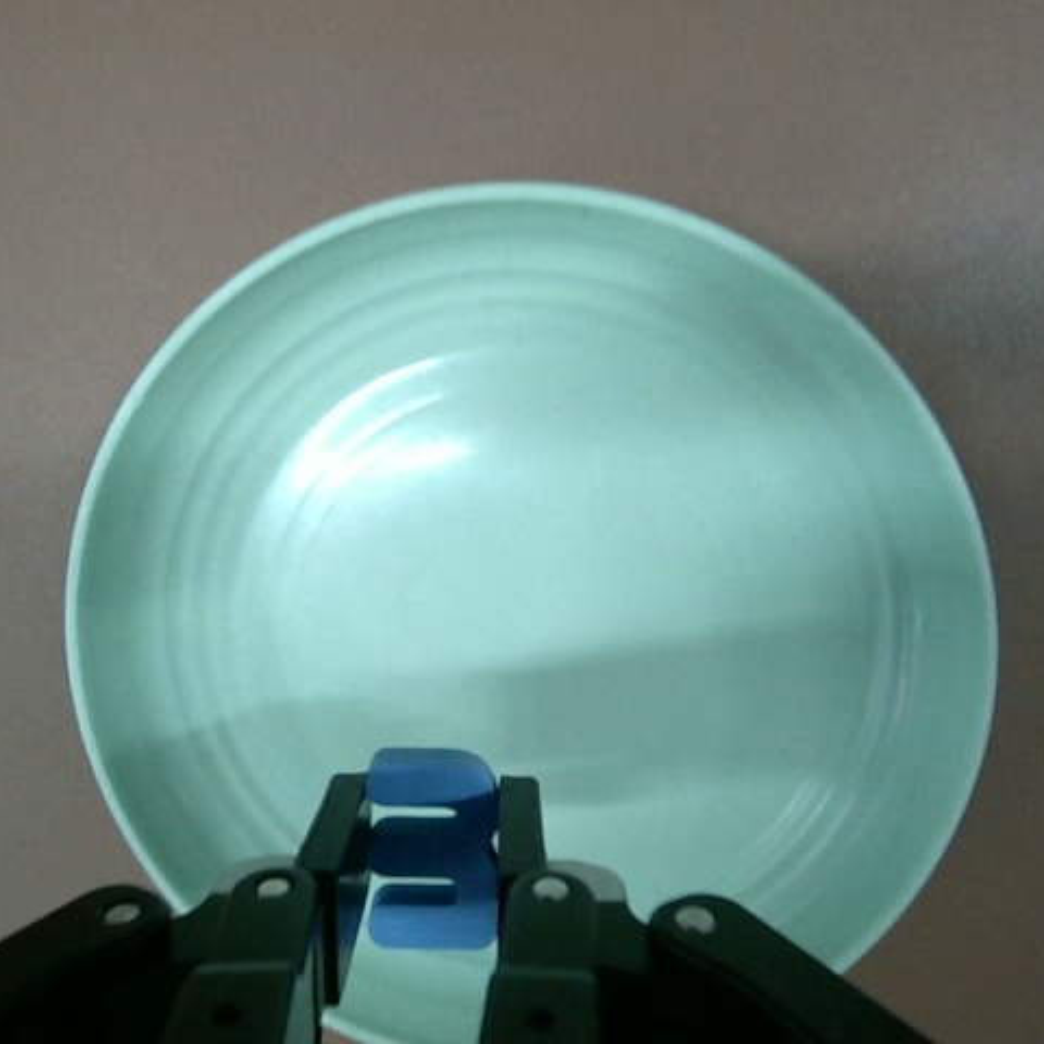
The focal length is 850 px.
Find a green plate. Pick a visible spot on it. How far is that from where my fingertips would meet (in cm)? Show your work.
Where the fingertips would meet: pixel (432, 850), depth ≈ 16.4 cm
Green plate: pixel (525, 477), depth ≈ 19.5 cm
Ahead = object depth − fingertip depth = 19.5 − 16.4 = 3.1 cm
Right of the fingertips ≈ 2.0 cm
Down from the fingertips ≈ -7.5 cm
Distance = √(ahead² + right² + down²) = √(3.1² + 2.0² + (-7.5)²) = 8.4 cm
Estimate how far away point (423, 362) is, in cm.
19.2
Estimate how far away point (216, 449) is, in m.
0.20
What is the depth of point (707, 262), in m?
0.17
